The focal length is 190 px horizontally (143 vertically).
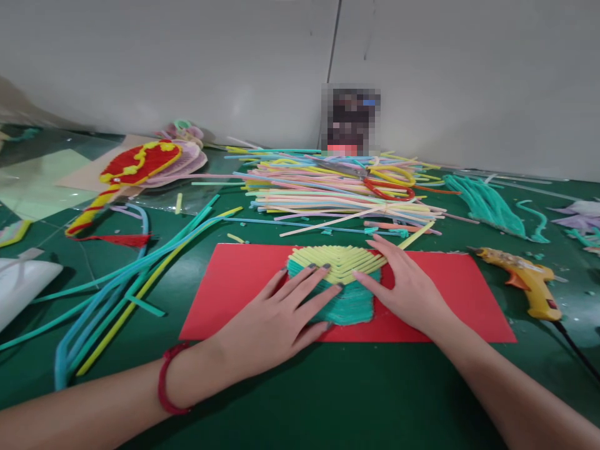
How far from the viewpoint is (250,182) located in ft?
1.121

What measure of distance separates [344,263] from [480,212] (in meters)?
0.316

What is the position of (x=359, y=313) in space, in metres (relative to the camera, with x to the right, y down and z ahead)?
(0.073, 0.143, 0.230)

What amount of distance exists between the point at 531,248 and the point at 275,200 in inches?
18.08

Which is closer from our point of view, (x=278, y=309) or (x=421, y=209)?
(x=278, y=309)

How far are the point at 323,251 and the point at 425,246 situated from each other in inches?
6.92

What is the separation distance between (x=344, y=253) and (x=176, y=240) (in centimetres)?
24.0

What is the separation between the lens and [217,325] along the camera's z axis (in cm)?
22.2

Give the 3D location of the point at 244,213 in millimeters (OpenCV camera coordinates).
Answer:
(-94, -26, 339)

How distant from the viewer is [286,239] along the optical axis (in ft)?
1.005

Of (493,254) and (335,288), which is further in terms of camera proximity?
(493,254)

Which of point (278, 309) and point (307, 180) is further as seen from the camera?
point (307, 180)

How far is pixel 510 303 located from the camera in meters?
0.250

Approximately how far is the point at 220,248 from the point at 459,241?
0.389m

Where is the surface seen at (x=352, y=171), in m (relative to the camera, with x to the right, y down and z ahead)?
(0.098, -0.132, 0.353)

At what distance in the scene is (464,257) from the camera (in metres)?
0.290

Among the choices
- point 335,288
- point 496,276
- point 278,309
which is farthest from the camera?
point 496,276

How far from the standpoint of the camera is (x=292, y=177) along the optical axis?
340 mm

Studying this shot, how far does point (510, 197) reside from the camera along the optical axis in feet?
1.288

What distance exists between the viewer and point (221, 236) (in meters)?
0.308

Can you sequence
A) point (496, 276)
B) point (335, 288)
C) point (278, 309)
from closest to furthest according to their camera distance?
point (278, 309)
point (335, 288)
point (496, 276)

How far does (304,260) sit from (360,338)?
0.135 meters

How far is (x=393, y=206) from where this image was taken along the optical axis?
12.37 inches
